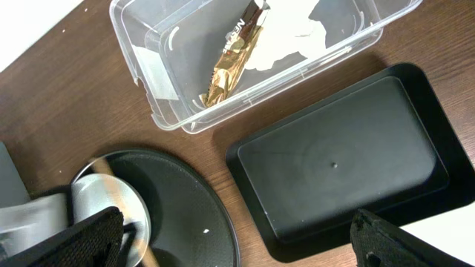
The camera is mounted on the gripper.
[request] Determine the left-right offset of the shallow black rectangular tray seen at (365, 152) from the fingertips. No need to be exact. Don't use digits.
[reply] right by eighteen centimetres
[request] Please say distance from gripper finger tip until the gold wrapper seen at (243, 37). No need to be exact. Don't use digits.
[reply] twenty-six centimetres
